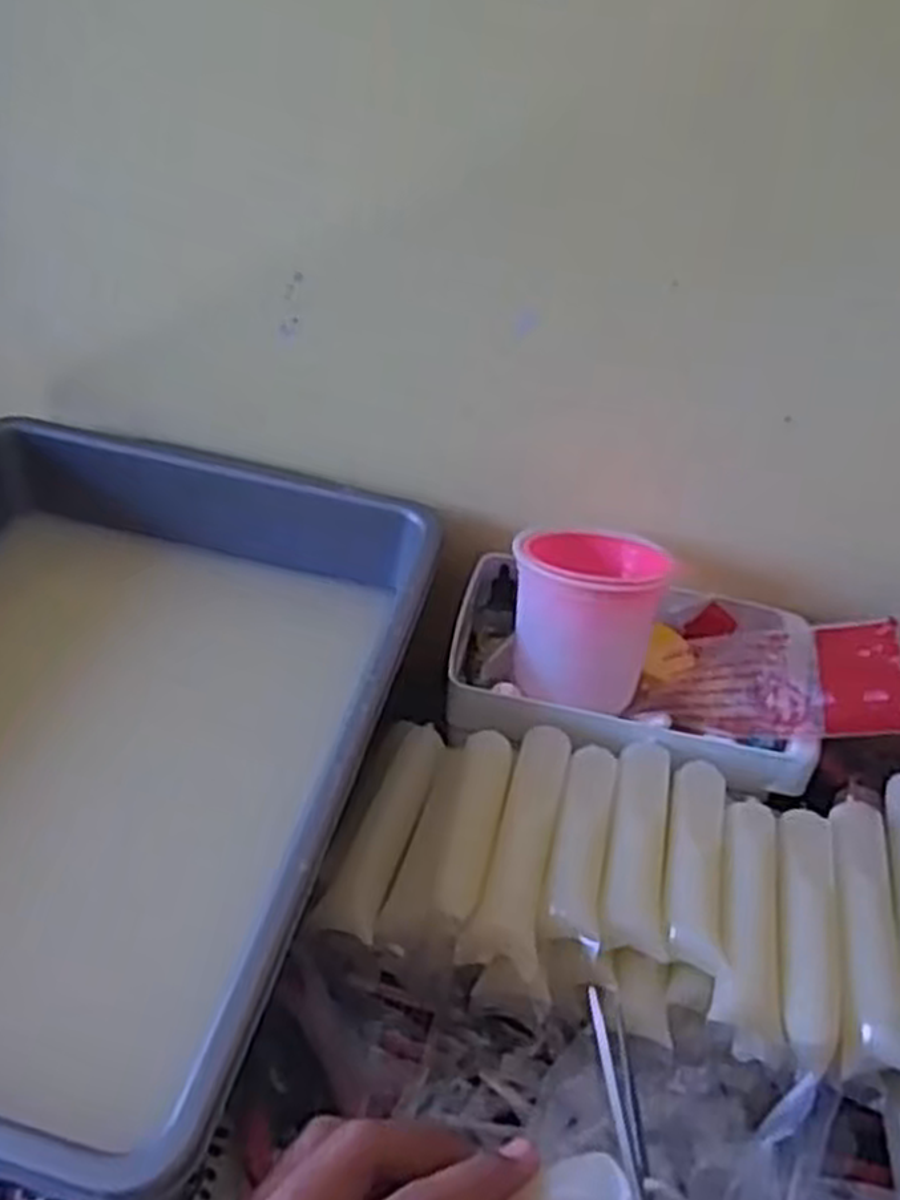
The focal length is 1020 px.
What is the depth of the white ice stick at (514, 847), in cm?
48.5
